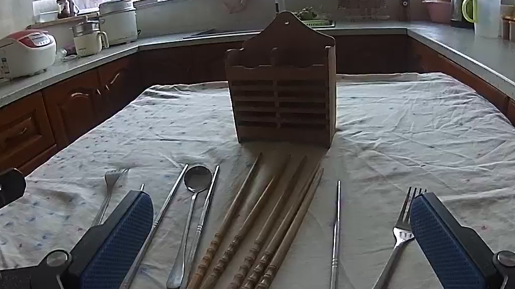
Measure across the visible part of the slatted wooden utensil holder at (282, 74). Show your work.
Actual span ≈ 19.2 cm
Edges: (279, 140), (281, 13)
Apparent span = sqrt((281 - 279)^2 + (140 - 13)^2) = 127 px
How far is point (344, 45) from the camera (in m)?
1.425
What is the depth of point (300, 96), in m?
0.421
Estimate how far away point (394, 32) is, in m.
1.358
